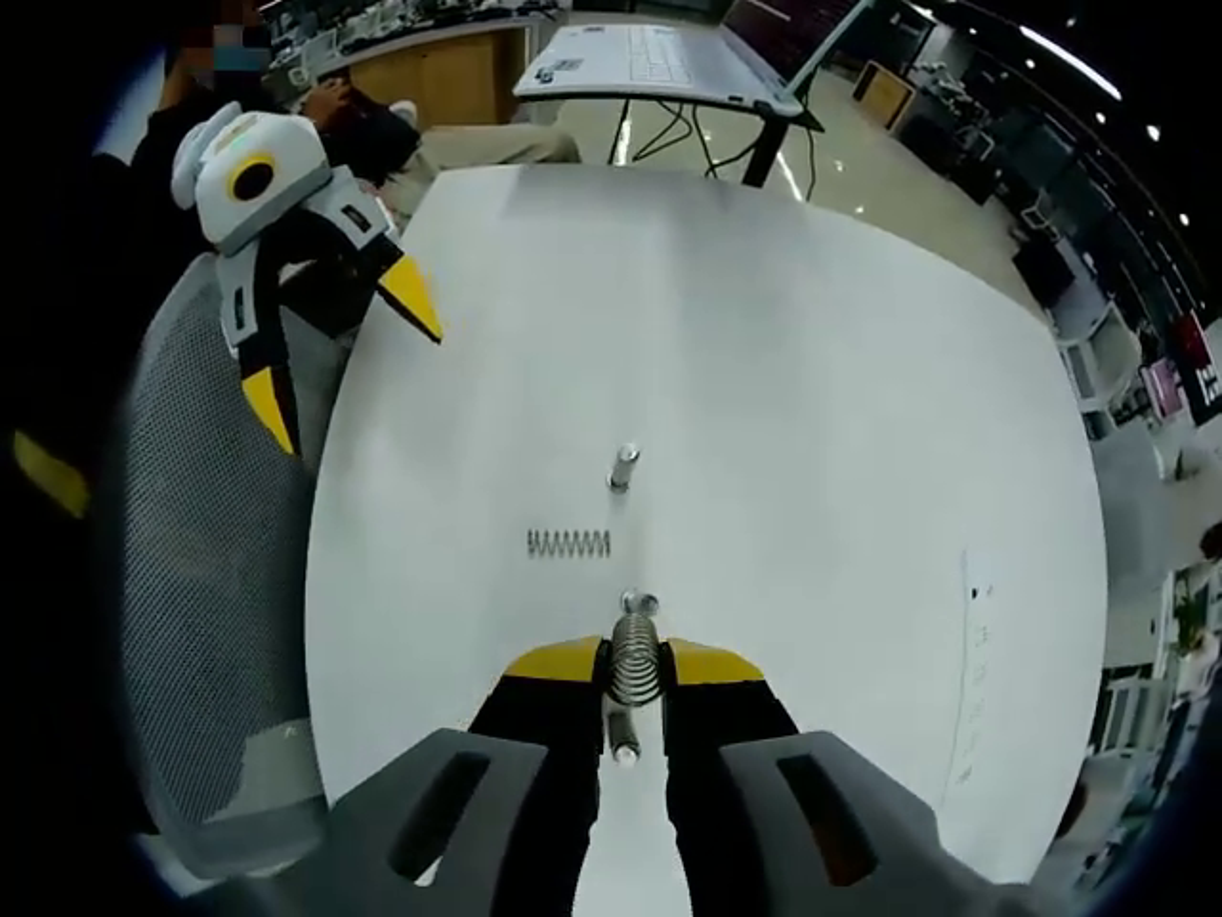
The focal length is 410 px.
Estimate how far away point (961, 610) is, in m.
0.27
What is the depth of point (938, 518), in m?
0.29
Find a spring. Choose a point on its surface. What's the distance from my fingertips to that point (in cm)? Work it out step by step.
Where the fingertips would meet: at (638, 651), depth ≈ 12.5 cm
Spring: at (545, 543), depth ≈ 25.3 cm
Ahead = object depth - fingertip depth = 25.3 - 12.5 = 12.8 cm
Right of the fingertips ≈ -5.6 cm
Down from the fingertips ≈ -1.2 cm
Straight-line distance = √(ahead² + right² + down²) = √(12.8² + (-5.6)² + (-1.2)²) = 14.0 cm
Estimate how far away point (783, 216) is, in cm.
39.0
